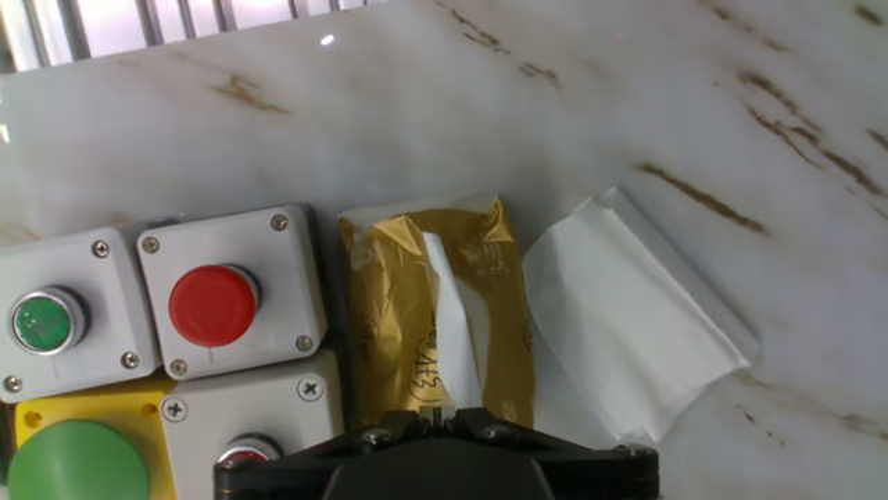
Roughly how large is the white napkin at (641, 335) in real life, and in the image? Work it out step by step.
Physical size ≈ 13.5 cm
Edges: (552, 228), (694, 399)
Size in pixels = √((694 - 552)² + (399 - 228)²) = 222 px
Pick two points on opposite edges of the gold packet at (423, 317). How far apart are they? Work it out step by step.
Physical size ≈ 9.2 cm
Edges: (351, 325), (525, 308)
Size in pixels = √((525 - 351)² + (325 - 308)²) = 175 px
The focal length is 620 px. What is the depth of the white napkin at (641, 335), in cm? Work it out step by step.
Distance from the camera = focal length × physical size / size in pixels = 620 × 13.5 / 222 = 37.7 cm
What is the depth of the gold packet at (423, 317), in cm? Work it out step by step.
Distance from the camera = focal length × physical size / size in pixels = 620 × 9.2 / 175 = 32.6 cm
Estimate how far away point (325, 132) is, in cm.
34.9
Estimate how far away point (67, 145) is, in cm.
34.0
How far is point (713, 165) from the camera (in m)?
0.37
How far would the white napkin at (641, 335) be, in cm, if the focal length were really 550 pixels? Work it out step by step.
Distance from the camera = focal length × physical size / size in pixels = 550 × 13.5 / 222 = 33.4 cm
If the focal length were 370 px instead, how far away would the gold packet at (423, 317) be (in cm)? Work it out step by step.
Distance from the camera = focal length × physical size / size in pixels = 370 × 9.2 / 175 = 19.5 cm
